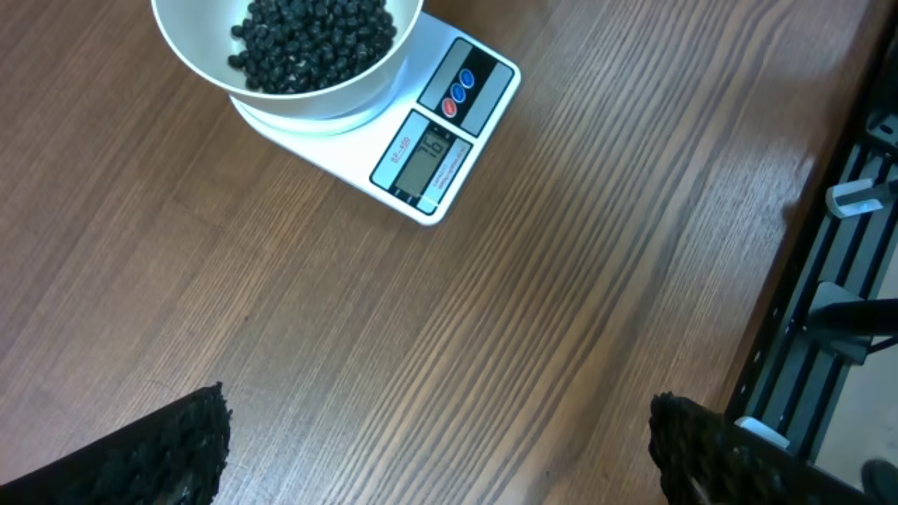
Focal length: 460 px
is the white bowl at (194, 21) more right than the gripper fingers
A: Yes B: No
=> B
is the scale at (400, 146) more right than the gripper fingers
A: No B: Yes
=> A
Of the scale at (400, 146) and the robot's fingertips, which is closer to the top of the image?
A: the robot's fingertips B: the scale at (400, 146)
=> B
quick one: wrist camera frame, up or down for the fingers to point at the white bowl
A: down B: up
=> B
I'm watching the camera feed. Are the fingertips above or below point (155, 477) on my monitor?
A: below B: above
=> B
